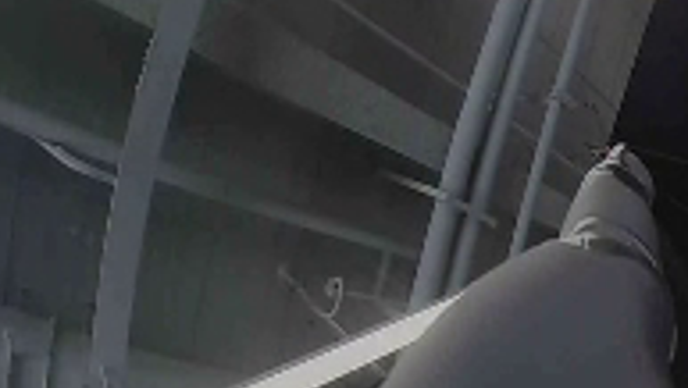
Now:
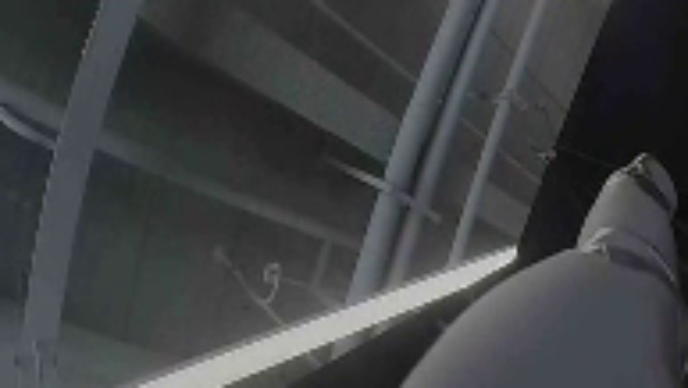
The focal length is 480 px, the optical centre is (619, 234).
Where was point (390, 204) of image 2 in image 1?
[447, 212]
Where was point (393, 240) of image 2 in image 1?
[451, 247]
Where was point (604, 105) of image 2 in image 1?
[657, 96]
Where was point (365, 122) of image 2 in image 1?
[419, 134]
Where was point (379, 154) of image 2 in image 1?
[434, 164]
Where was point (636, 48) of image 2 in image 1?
[686, 36]
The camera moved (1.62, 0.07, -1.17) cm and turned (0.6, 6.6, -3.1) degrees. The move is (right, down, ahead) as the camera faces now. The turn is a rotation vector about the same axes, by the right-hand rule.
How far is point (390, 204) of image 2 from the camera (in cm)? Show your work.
Match in image 1: (447, 212)
Lens distortion: too large to triangulate
Depth ≈ 223.7 cm
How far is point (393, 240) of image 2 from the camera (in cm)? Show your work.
Match in image 1: (451, 247)
Lens distortion: too large to triangulate
Depth ≈ 233.1 cm
